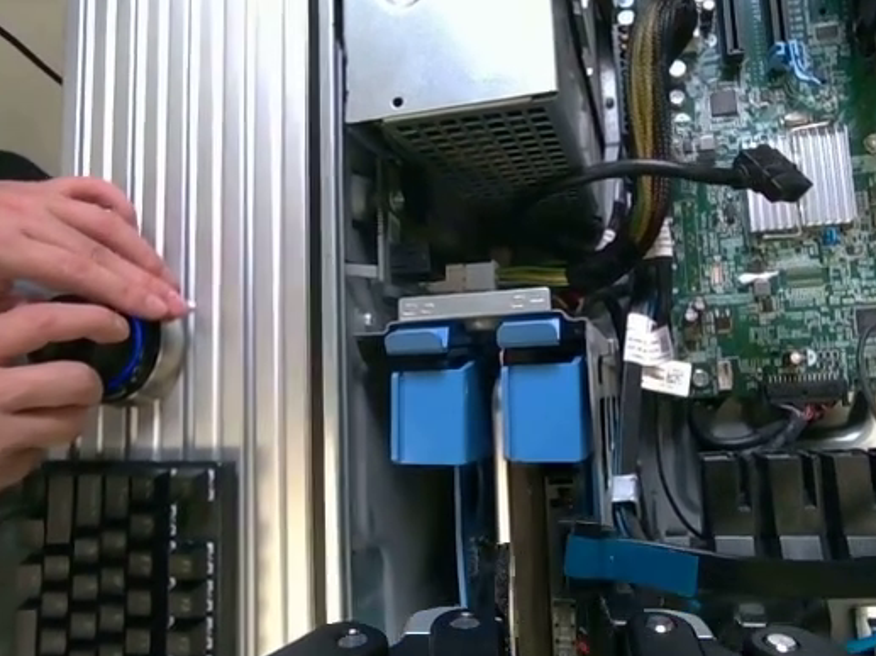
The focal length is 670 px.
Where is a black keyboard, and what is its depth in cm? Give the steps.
Pixel: (127, 621)
Edges: (19, 589), (234, 589)
Size in pixels = 234 - 19 = 215 px
Physical size ≈ 12.1 cm
Distance = focal length * physical size / size in pixels = 670 * 12.1 / 215 = 37.7 cm
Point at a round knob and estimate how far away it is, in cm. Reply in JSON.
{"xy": [139, 366], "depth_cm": 37.0}
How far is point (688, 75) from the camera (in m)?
0.318
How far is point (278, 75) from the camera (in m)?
0.402
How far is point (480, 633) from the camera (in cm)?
9.5
